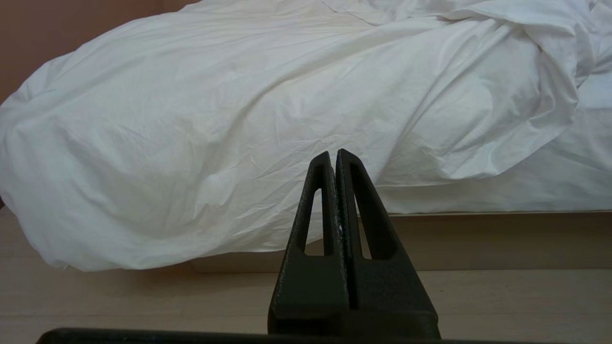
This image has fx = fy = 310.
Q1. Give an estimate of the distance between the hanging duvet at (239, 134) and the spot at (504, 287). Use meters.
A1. About 0.837 m, straight-line.

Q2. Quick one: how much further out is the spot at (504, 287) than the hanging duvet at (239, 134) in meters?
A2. 0.355 m farther.

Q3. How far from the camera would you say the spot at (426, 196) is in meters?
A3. About 0.596 m from the camera.

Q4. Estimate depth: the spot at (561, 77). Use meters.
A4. Close to 0.430 m.

